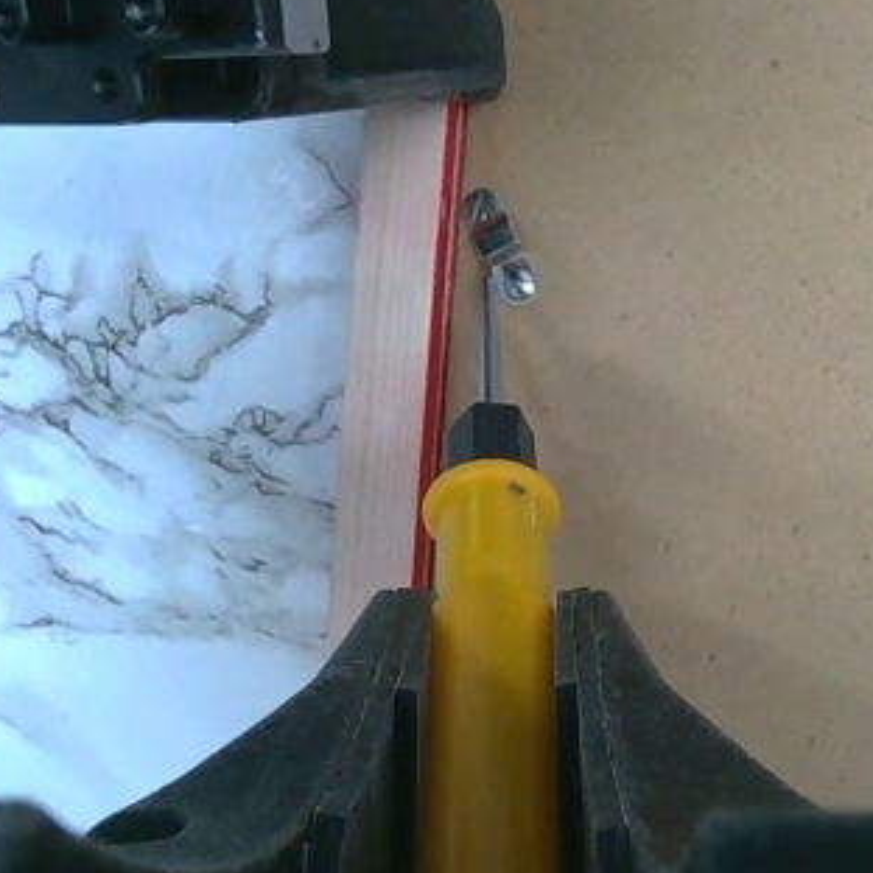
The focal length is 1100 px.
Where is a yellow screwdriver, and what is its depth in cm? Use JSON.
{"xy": [491, 812], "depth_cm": 10.9}
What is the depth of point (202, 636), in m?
0.227
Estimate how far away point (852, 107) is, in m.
0.192
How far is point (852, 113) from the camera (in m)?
0.192
